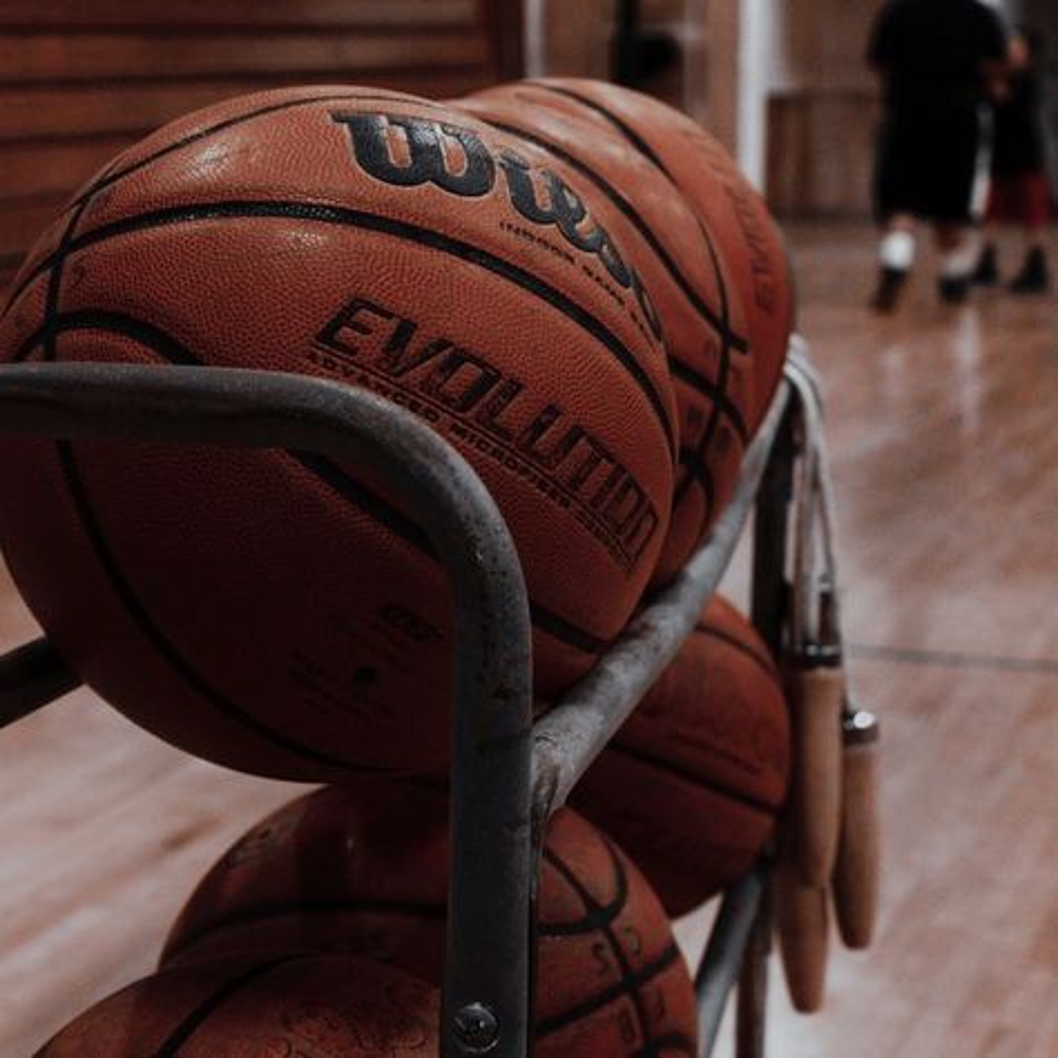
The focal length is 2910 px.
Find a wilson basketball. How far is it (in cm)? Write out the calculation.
Pixel: (670, 289)
Edges: (523, 83), (733, 485)
Size in the image = sqrt((733 - 523)^2 + (485 - 83)^2) = 454 px
Physical size: about 19.8 cm
Depth = focal length * physical size / size in the image = 2910 * 19.8 / 454 = 126.9 cm
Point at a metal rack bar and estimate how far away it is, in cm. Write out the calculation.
Pixel: (641, 646)
Edges: (534, 820), (789, 391)
Size in the image = sqrt((789 - 534)^2 + (820 - 391)^2) = 499 px
Physical size: about 18.5 cm
Depth = focal length * physical size / size in the image = 2910 * 18.5 / 499 = 107.9 cm
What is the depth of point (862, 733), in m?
1.643
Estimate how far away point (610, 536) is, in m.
1.080
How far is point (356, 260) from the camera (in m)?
1.023
